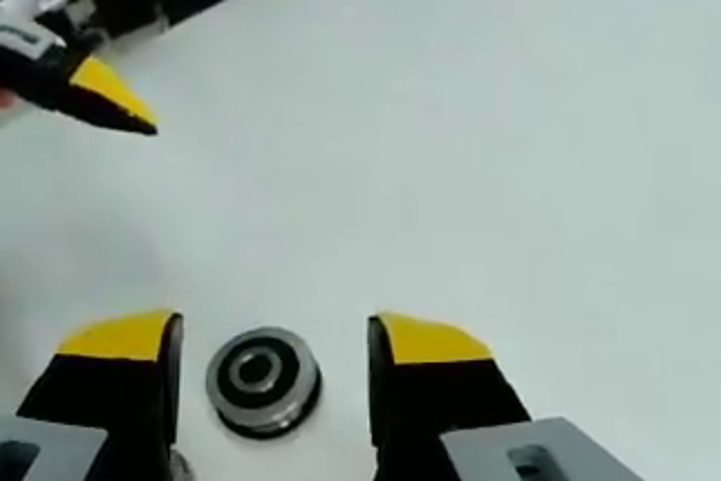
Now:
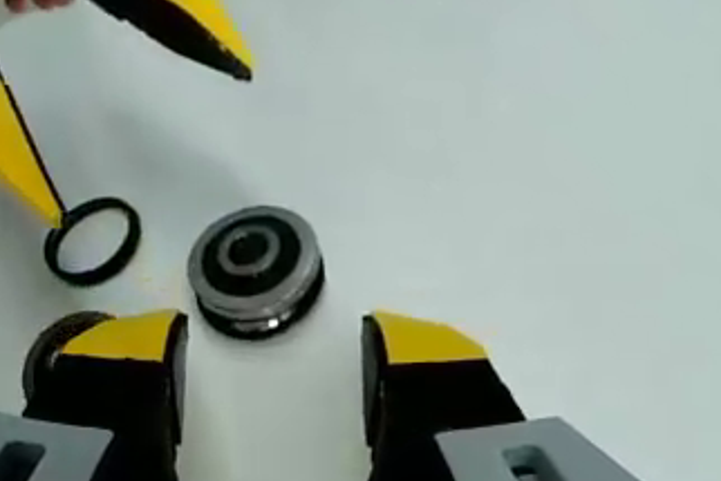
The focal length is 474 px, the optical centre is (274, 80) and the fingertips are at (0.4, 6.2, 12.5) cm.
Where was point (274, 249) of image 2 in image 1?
[277, 367]
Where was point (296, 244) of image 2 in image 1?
[295, 362]
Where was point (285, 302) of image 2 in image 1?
[291, 409]
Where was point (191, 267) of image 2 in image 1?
[208, 384]
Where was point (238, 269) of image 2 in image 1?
[248, 387]
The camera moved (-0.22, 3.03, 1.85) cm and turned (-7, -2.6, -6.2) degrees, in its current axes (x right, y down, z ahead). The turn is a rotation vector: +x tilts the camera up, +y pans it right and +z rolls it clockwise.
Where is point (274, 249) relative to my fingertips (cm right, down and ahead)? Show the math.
In image 1: (277, 367)
Lens distortion: too large to triangulate
Depth ≈ 13.8 cm
Right of the camera ≈ 0.0 cm
Down from the camera ≈ 5.2 cm
From the fingertips = (right, down, depth) - fingertips = (0.0, 5.2, 13.8) - (0.4, 6.2, 12.5) = (-0.4, -1.0, 1.3) cm
Between the fingers? maybe
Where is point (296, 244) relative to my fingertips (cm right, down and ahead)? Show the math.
In image 1: (295, 362)
Lens distortion: too large to triangulate
Depth ≈ 13.9 cm
Right of the camera ≈ 0.7 cm
Down from the camera ≈ 5.1 cm
From the fingertips = (right, down, depth) - fingertips = (0.7, 5.1, 13.9) - (0.4, 6.2, 12.5) = (0.3, -1.1, 1.4) cm
Between the fingers? maybe
